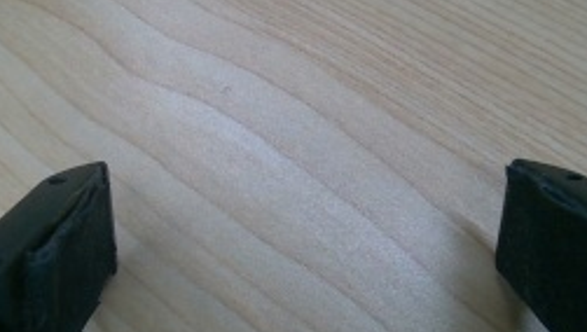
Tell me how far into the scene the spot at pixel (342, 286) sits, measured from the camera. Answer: Depth: 0.103m.
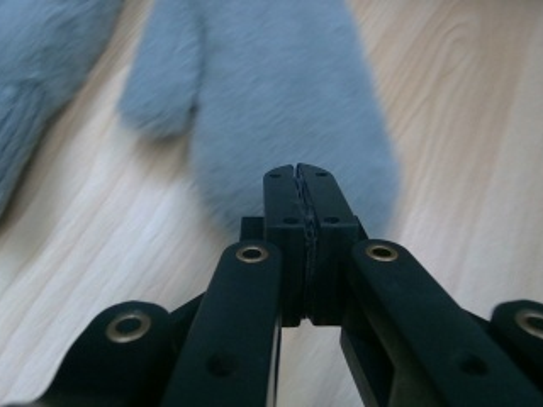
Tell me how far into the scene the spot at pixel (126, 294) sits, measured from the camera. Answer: Depth: 0.132m.
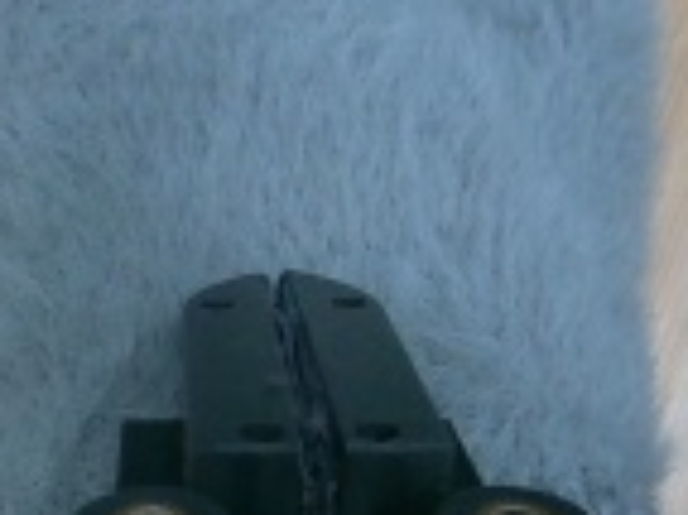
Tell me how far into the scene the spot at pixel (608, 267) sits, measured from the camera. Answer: Depth: 0.143m.
